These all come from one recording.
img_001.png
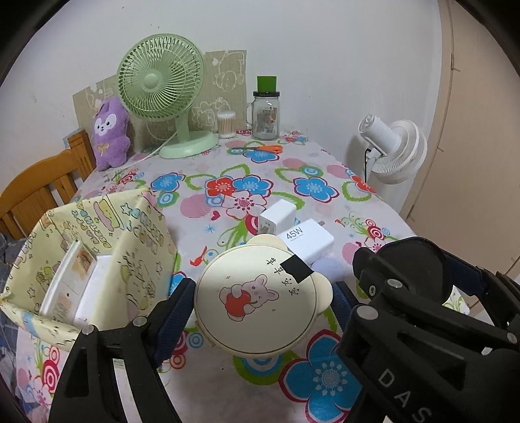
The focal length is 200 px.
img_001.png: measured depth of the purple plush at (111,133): 40.0 centimetres
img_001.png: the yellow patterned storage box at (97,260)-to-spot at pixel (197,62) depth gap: 8.0 centimetres
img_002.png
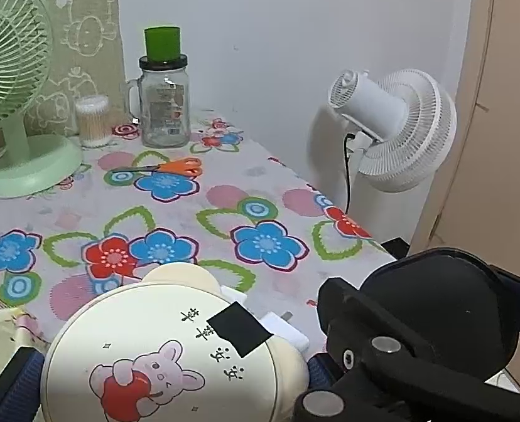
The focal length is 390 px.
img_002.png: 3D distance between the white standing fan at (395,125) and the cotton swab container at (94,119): 59.6 centimetres
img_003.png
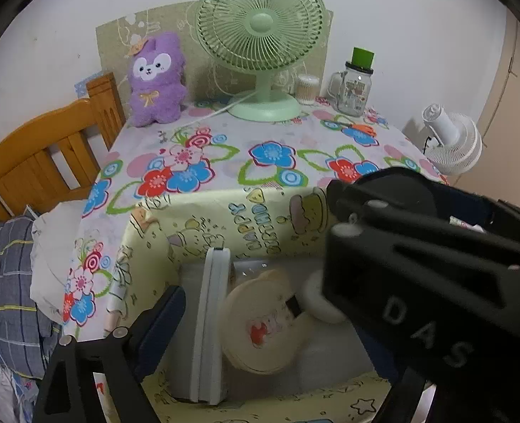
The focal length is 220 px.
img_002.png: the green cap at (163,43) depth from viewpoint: 50.8 centimetres
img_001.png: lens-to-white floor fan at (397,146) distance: 57.3 centimetres
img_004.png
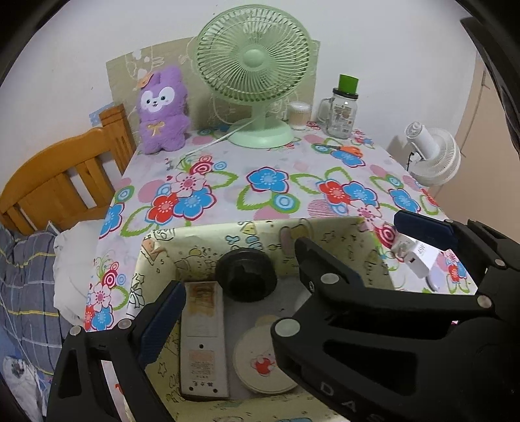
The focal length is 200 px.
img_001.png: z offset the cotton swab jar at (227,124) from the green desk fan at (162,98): 20.9 centimetres
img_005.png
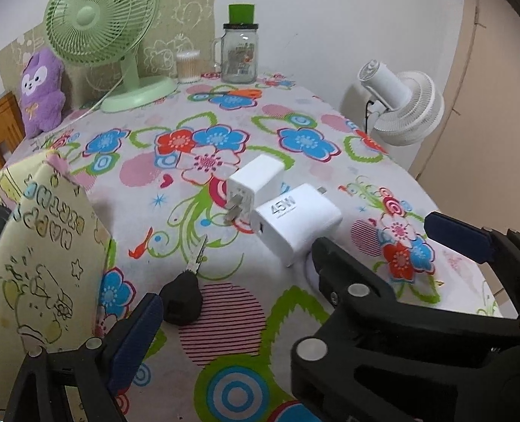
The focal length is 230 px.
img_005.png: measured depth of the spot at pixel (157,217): 19.1 centimetres
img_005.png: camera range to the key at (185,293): 14.1 centimetres
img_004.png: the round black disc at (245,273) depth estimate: 17.0 centimetres
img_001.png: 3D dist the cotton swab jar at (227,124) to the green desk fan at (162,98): 23.6 centimetres
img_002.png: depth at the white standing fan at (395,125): 78.2 centimetres
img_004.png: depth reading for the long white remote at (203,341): 15.9 centimetres
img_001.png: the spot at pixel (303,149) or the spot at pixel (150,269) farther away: the spot at pixel (303,149)
